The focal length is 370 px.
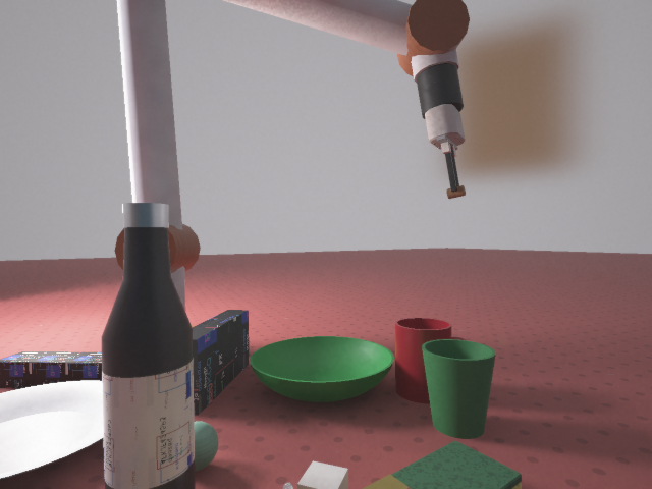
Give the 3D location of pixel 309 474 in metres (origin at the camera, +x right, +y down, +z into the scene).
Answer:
(-0.013, 0.171, 0.280)

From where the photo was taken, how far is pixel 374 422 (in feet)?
1.36

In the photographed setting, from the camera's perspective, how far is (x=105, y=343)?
0.824ft

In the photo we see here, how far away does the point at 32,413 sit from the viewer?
17.16 inches

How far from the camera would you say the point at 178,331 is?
26.3 cm

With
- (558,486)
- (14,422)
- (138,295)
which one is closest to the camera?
(138,295)

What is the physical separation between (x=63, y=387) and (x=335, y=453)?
36.2cm

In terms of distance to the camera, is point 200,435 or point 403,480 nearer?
point 403,480

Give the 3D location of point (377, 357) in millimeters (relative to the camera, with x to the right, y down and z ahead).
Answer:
(75, 164, 545)

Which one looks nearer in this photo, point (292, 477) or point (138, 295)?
point (138, 295)

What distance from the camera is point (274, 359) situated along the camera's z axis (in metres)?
0.56

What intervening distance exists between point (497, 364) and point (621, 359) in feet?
0.70

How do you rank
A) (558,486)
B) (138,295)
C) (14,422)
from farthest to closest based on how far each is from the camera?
(14,422)
(558,486)
(138,295)

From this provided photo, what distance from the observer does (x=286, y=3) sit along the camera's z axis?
26.02 inches

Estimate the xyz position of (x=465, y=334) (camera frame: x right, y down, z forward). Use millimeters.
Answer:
(289, 187, 778)

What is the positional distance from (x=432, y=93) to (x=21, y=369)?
76.2 centimetres

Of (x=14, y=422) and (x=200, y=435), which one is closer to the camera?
(x=200, y=435)

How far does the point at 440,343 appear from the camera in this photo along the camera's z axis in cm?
43.6

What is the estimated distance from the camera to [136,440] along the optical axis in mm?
247

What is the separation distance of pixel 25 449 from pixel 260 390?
0.810ft

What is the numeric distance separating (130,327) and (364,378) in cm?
26.8

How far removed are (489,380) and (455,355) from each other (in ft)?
0.19

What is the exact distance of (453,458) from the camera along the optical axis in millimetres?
299
